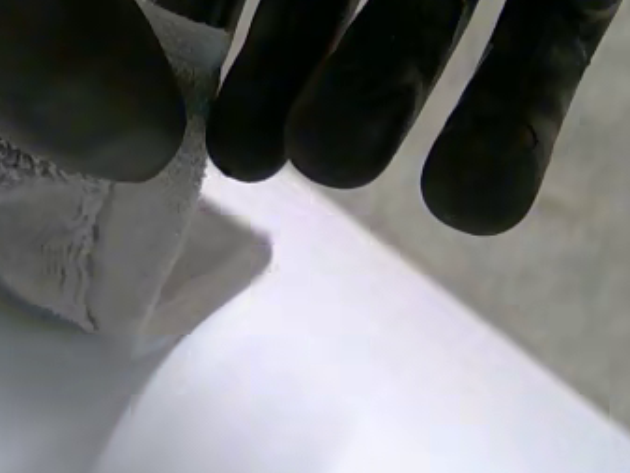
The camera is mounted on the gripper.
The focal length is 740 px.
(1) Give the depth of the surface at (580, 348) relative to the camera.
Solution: 62.5 cm
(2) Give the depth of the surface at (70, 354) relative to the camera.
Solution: 30.0 cm
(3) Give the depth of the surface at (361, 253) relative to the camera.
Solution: 59.3 cm
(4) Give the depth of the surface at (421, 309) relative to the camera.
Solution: 57.2 cm
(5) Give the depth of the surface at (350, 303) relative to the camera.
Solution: 50.4 cm
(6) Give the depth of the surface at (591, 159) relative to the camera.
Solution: 58.6 cm
